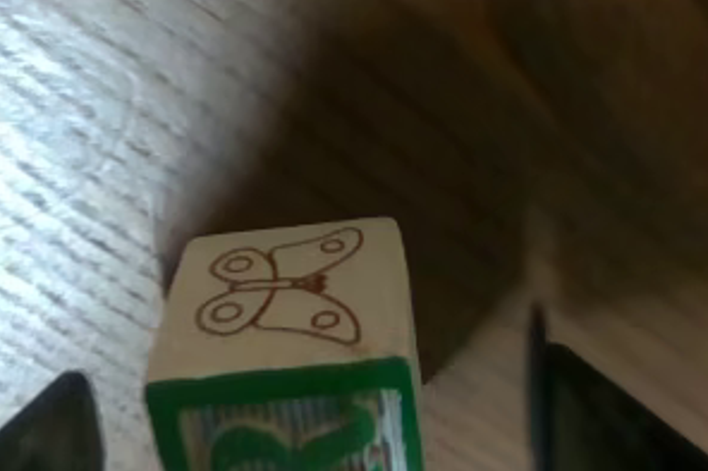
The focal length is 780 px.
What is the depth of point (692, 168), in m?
0.10
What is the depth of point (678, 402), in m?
0.11
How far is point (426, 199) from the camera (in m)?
0.10
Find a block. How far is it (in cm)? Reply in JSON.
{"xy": [283, 364], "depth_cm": 7.8}
